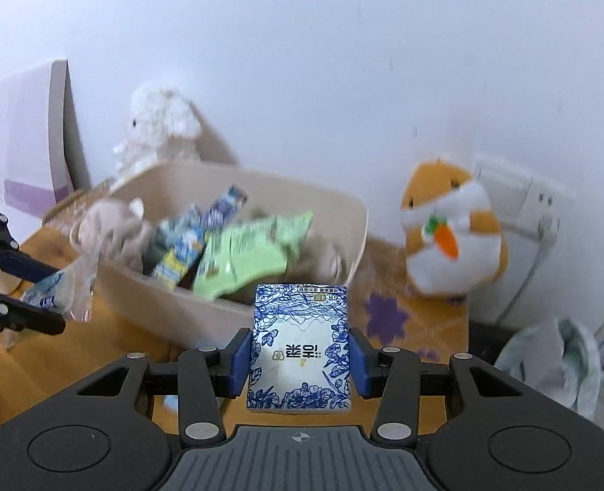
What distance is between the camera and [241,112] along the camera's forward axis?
46.2 cm

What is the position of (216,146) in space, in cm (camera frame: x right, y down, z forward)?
(-14.1, -16.5, 51.2)

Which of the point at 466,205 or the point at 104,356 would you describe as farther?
the point at 466,205

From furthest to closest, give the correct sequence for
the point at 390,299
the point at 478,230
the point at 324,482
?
the point at 390,299 > the point at 478,230 > the point at 324,482

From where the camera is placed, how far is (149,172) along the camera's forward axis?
1.320 feet

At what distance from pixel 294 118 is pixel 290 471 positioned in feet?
1.488

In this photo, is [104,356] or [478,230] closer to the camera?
[104,356]

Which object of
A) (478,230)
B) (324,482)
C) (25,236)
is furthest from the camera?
(25,236)

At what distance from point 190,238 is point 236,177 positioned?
0.437ft

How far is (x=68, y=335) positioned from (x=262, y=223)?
284 mm

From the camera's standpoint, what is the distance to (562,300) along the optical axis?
0.431 m

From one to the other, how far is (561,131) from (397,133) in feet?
0.765

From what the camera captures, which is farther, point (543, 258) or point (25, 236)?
point (25, 236)

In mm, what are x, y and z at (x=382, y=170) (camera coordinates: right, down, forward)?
(114, -106, 443)

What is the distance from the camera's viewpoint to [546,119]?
1.020ft

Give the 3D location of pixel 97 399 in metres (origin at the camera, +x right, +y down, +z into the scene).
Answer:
(-0.047, 0.035, 0.058)

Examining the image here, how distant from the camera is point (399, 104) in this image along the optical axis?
0.380m

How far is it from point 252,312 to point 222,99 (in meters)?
0.369

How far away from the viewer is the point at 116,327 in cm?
33.8

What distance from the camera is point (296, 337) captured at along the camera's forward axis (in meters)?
0.131

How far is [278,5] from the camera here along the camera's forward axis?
0.347 metres

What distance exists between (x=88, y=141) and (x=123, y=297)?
531 millimetres

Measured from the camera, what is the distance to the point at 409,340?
358mm
